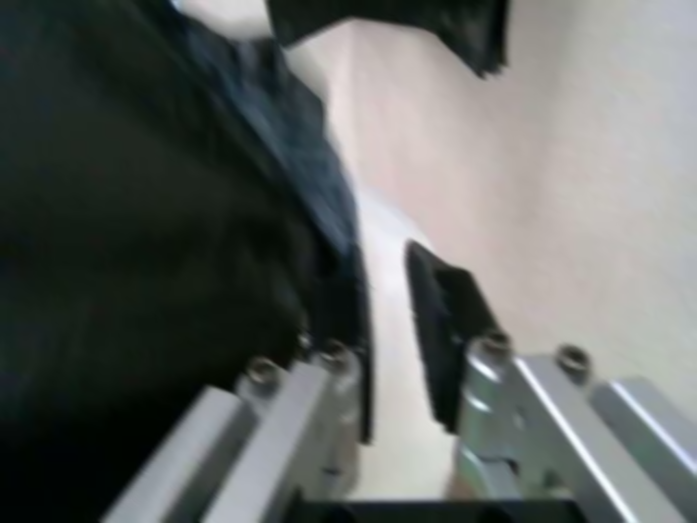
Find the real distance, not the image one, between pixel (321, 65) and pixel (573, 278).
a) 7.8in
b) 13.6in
b
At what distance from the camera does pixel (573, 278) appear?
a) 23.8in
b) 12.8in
b
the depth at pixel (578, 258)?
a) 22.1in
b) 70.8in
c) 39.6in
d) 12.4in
d
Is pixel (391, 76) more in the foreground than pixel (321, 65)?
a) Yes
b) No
a
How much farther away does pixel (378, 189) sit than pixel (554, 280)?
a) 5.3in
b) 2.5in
a
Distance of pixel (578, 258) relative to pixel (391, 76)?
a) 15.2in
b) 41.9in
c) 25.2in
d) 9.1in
d
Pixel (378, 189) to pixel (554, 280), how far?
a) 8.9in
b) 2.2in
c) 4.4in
a
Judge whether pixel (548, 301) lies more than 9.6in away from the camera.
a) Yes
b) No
a
